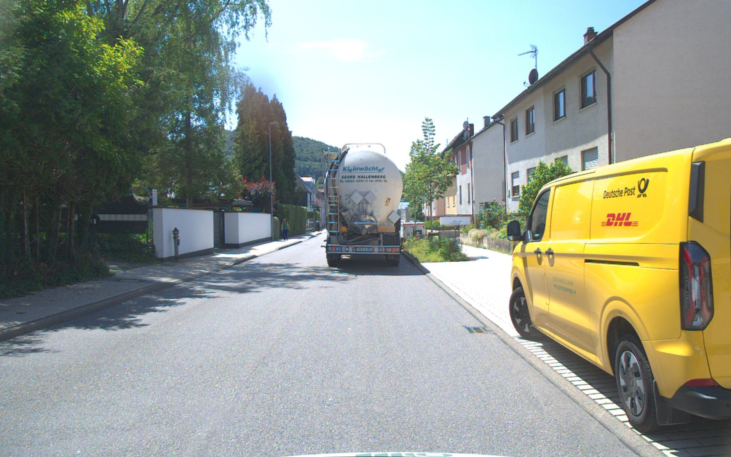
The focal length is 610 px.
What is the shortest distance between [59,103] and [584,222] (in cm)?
992

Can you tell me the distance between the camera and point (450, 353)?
7.11 metres

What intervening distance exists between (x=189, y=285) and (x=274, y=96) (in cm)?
5191

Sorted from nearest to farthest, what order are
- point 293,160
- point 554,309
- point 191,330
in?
point 554,309, point 191,330, point 293,160

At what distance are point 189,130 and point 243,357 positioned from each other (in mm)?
26410

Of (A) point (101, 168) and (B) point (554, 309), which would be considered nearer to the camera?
(B) point (554, 309)

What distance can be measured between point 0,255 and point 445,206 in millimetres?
53734

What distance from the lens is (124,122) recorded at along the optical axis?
13436 millimetres

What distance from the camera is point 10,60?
9.86m

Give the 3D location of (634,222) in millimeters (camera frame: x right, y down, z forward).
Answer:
(1965, -18, 4602)

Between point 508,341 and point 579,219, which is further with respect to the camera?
point 508,341

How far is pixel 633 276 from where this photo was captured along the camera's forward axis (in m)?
4.45

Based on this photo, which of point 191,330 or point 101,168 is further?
point 101,168

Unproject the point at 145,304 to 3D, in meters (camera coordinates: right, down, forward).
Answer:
(-4.21, 1.42, 11.45)

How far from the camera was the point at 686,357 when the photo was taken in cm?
383

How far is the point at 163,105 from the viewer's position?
49.2 feet

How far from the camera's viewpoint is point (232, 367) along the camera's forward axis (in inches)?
255

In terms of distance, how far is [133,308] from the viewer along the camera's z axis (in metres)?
11.1

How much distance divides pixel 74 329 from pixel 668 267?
786cm

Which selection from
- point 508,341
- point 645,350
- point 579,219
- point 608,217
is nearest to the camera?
point 645,350

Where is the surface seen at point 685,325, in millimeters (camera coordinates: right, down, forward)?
(1970, 600, 3860)

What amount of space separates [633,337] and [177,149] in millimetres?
30300

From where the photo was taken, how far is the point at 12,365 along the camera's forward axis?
6633mm
